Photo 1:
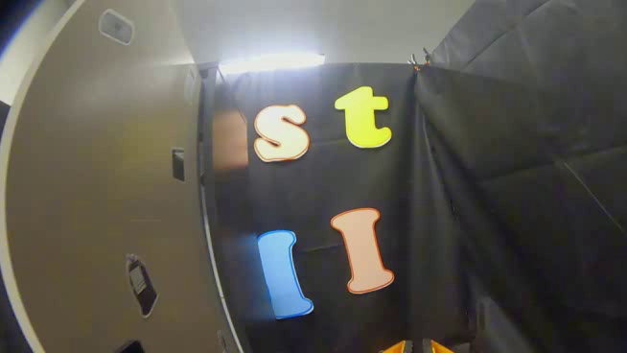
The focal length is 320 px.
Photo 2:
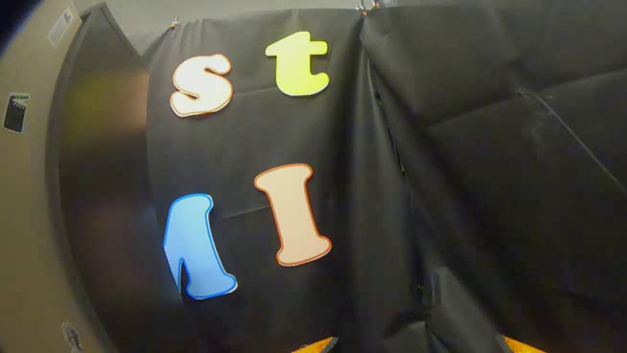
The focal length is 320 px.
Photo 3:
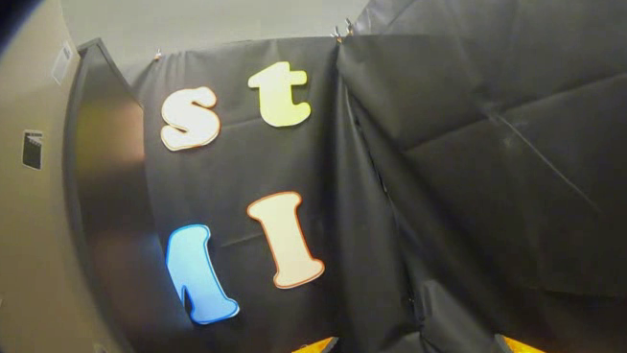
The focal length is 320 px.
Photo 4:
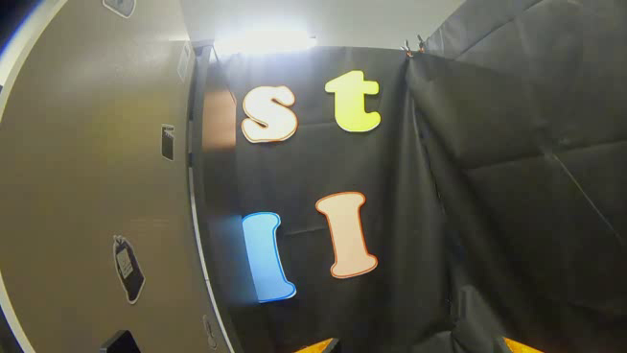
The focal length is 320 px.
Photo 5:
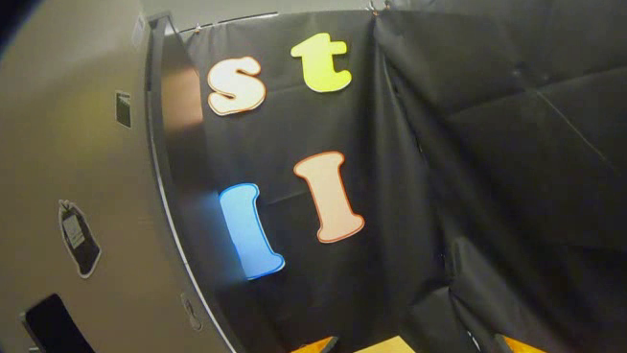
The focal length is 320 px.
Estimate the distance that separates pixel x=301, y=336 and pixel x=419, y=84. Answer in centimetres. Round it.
93
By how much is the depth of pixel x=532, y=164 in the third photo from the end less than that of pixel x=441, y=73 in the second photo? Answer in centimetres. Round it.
19
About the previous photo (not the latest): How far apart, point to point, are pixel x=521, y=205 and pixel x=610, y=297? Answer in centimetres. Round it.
30
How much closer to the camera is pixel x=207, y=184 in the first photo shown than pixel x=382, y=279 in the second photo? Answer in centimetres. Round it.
45
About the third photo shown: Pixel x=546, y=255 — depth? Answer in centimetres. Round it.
35
